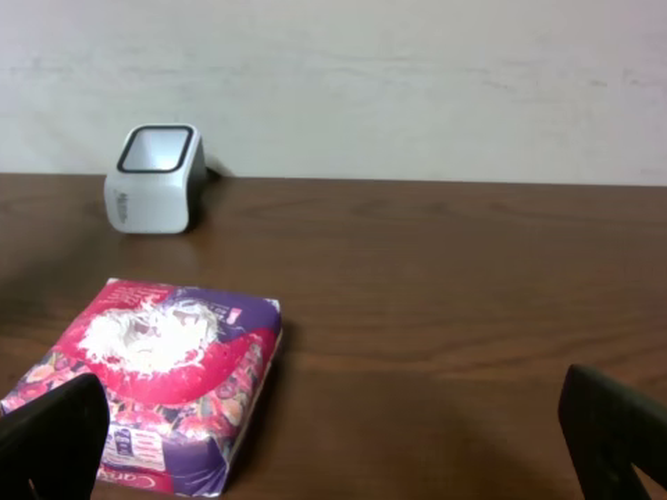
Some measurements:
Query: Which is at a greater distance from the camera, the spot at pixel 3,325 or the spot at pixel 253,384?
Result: the spot at pixel 3,325
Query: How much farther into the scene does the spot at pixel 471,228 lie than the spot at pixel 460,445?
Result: 22.6cm
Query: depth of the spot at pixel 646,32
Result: 49.6cm
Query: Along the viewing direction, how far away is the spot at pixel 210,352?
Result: 25.1cm
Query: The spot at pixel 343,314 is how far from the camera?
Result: 37.2cm
